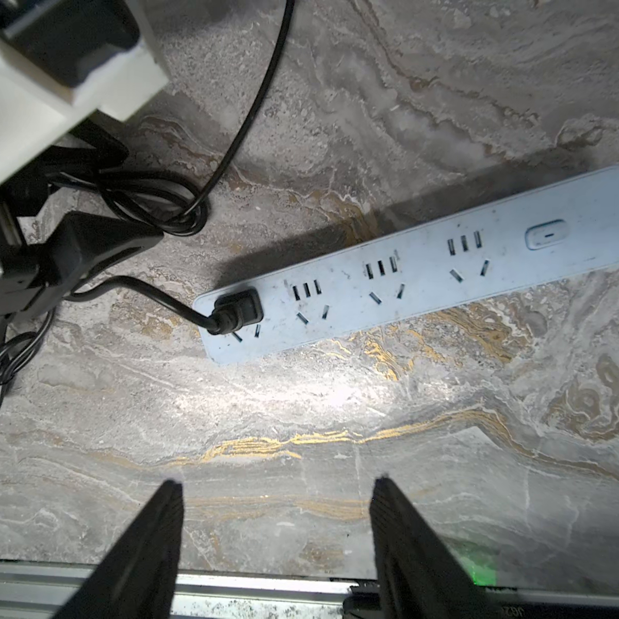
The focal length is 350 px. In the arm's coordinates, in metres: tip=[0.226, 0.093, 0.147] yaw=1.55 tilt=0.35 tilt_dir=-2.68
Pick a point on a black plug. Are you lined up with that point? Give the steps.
Black plug: at (238, 310)
Spot straight below the gripper: (316, 350)
Gap right in the image ≈ -0.042 m
Gap up in the image ≈ 0.030 m
Image right, in the arm's axes = (cos(yaw), sin(yaw)) = (cos(1.55), sin(1.55)) = (0.021, 1.000)
Image up, in the arm's axes = (-sin(yaw), cos(yaw)) = (-1.000, 0.021)
Move = gap right × image right + gap up × image up = -0.042 × (0.021, 1.000) + 0.030 × (-1.000, 0.021) = (-0.031, -0.041) m
Goal = tip + move = (0.226, 0.093) + (-0.031, -0.041) = (0.195, 0.052) m
Distance to move = √((-0.031)² + (-0.041)²) = 0.051 m
Lined up (within 0.02 m)? 0.051 ≥ 0.02, so no
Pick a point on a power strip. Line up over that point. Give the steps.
Power strip: at (561, 230)
Spot straight below the gripper: (316, 350)
Gap right in the image ≈ 0.118 m
Gap up in the image ≈ 0.072 m
Image right, in the arm's axes = (cos(yaw), sin(yaw)) = (cos(1.55), sin(1.55)) = (0.021, 1.000)
Image up, in the arm's axes = (-sin(yaw), cos(yaw)) = (-1.000, 0.021)
Move = gap right × image right + gap up × image up = 0.118 × (0.021, 1.000) + 0.072 × (-1.000, 0.021) = (-0.070, 0.120) m
Goal = tip + move = (0.226, 0.093) + (-0.070, 0.120) = (0.156, 0.213) m
Distance to move = √((-0.070)² + 0.120²) = 0.139 m
Lined up before the move (within 0.02 m)? 0.139 ≥ 0.02, so no
